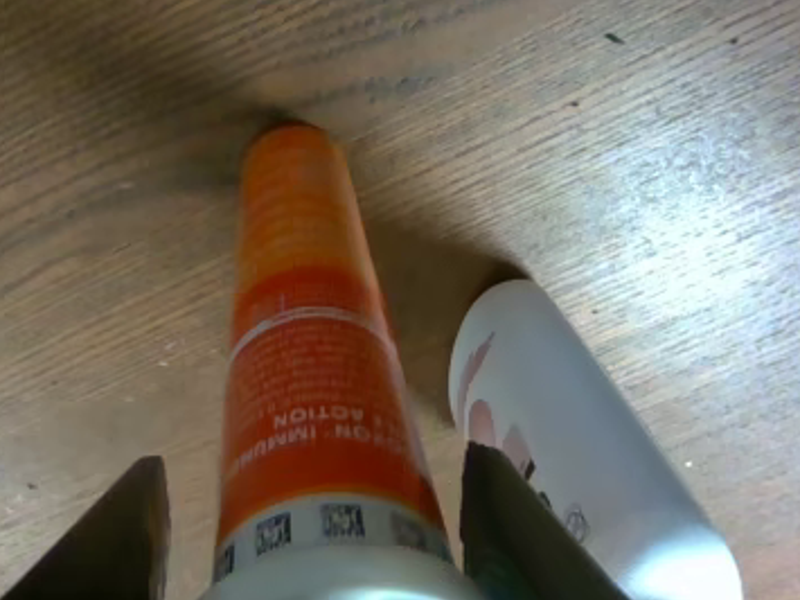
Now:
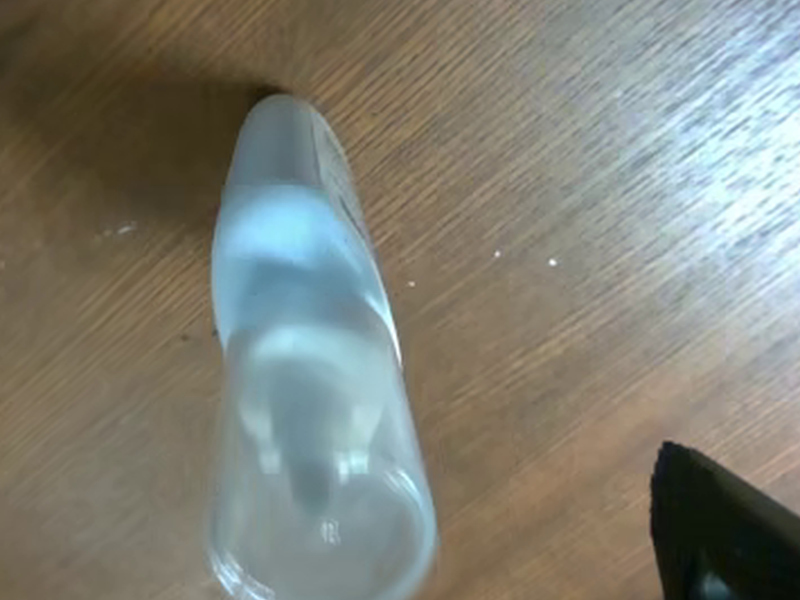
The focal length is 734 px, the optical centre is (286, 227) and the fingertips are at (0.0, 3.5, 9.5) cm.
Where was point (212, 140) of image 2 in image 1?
[437, 299]
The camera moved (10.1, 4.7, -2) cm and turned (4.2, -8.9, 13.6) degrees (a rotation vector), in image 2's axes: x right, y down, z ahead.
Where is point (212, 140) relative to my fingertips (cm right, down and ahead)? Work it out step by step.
In image 1: (437, 299)
Lens distortion: small
With the camera's turn undone = (437, 299) rotated by (-4.2, 8.9, -13.6) degrees = (582, 304)
Disparity in x = 582 − 212 = 370 px
Pixels from centre = 582 − 286 = 296 px
Depth = (focal length × move right − pixels from centre × move ahead) / disparity = (734 × 10.1 − 296 × (-2)) / 370 = (7413.4 − (-592)) / 370 = 8005.4 / 370 = 21.6 cm
Right of the camera = (x − centre x) × depth / focal length = (212 − 286) × 21.6 / 734 = -2.2 cm
Down from the camera = (y − centre y) × depth / focal length = (140 − 227) × 21.6 / 734 = -2.6 cm
From the fingertips = (right, down, depth) − fingertips = (-2.2, -2.6, 21.6) − (0.0, 3.5, 9.5) = (-2.2, -6.1, 12.1) cm
Between the fingers? no
